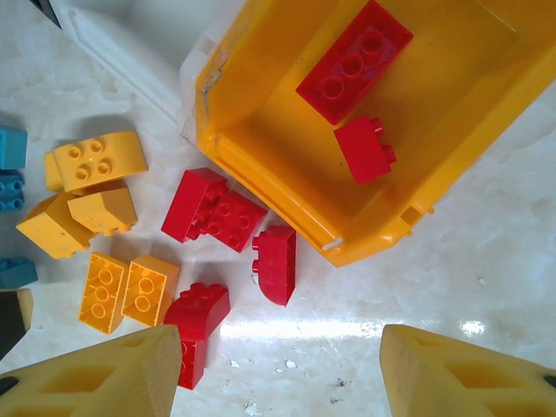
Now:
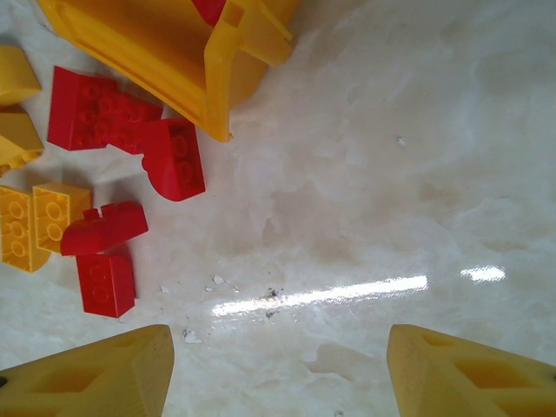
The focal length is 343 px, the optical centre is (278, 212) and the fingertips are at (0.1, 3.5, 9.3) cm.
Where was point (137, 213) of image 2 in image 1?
[226, 296]
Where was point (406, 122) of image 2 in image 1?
[488, 266]
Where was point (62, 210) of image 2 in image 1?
[155, 287]
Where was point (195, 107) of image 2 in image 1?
[325, 240]
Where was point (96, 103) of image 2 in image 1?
[215, 204]
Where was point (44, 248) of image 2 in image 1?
[124, 315]
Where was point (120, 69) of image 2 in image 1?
[253, 190]
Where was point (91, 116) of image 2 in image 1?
[207, 214]
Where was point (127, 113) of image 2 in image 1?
[245, 220]
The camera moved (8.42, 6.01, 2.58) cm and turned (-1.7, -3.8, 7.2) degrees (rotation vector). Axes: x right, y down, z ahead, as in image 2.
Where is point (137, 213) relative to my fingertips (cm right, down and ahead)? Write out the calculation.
Same point in image 1: (226, 296)
Lens distortion: small
Without the rotation = (226, 296) rotated by (1.7, 3.8, -7.2) degrees = (259, 289)
Parallax in x = 259 - 137 = 122 px
Pixels from centre = 259 - 278 = -19 px
Depth = (focal length * move right - pixels from centre * move ahead) / parallax = (343 * 8.42 - (-19) * 2.58) / 122 = (2888.06 - (-49.02)) / 122 = 2937.08 / 122 = 24.1 cm
Right of the camera = (x - centre x) * depth / focal length = (137 - 278) * 24.1 / 343 = -9.9 cm
Down from the camera = (y - centre y) * depth / focal length = (213 - 212) * 24.1 / 343 = 0.1 cm
From the fingertips = (right, down, depth) - fingertips = (-9.9, 0.1, 24.1) - (0.1, 3.5, 9.3) = (-10.0, -3.4, 14.8) cm
Between the fingers? no
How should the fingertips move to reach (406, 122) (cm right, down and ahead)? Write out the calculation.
Same point in image 1: (488, 266)
Lens distortion: small
Without the rotation = (488, 266) rotated by (1.7, 3.8, -7.2) degrees = (525, 229)
Parallax in x = 525 - 406 = 119 px
Pixels from centre = 525 - 278 = 247 px
Depth = (focal length * move right - pixels from centre * move ahead) / parallax = (343 * 8.42 - 247 * 2.58) / 119 = (2888.06 - 637.26) / 119 = 2250.8 / 119 = 18.9 cm
Right of the camera = (x - centre x) * depth / focal length = (406 - 278) * 18.9 / 343 = 7.1 cm
Down from the camera = (y - centre y) * depth / focal length = (122 - 212) * 18.9 / 343 = -5.0 cm
From the fingertips = (right, down, depth) - fingertips = (7.1, -5.0, 18.9) - (0.1, 3.5, 9.3) = (7.0, -8.5, 9.6) cm
Between the fingers? no
